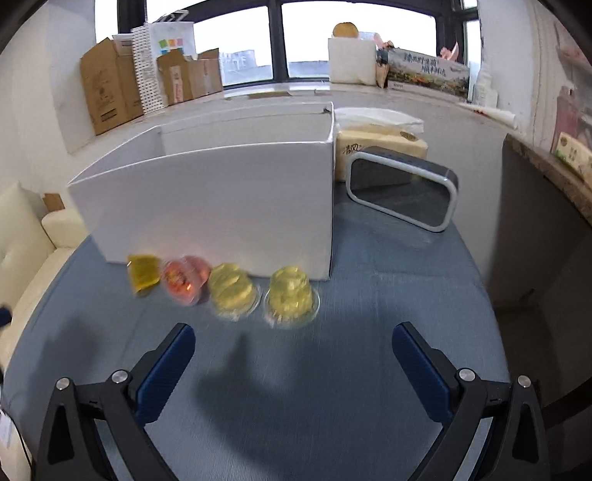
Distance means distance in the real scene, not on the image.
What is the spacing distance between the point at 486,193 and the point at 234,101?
0.655 metres

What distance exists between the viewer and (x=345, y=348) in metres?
0.155

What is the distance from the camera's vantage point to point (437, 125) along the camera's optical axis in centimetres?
40.2

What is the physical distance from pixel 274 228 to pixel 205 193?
0.056 metres

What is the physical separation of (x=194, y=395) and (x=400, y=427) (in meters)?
0.142

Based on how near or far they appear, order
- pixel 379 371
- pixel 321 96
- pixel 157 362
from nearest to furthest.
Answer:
pixel 157 362, pixel 379 371, pixel 321 96

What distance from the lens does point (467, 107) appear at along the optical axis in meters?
0.465

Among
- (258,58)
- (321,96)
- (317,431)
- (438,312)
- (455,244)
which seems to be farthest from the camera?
(258,58)

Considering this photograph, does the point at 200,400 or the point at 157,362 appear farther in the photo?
the point at 200,400

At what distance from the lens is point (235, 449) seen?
3.97 inches

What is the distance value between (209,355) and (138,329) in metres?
0.079

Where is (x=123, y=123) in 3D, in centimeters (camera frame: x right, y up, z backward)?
(-63.7, 45.4, -63.3)

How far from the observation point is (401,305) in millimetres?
179

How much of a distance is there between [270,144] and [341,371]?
153mm

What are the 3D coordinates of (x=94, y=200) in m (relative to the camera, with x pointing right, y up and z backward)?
(-0.203, 0.045, -0.174)

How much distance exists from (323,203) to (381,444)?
163 mm

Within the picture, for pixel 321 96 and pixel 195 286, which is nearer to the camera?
pixel 195 286

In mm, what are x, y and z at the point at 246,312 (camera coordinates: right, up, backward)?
(-40, -58, -183)

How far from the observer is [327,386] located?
5.31 inches

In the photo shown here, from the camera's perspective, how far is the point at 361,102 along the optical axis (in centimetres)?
41.1

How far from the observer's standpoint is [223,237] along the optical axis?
0.605 feet

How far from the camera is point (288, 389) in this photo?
0.135 m

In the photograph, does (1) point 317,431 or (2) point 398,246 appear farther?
(2) point 398,246
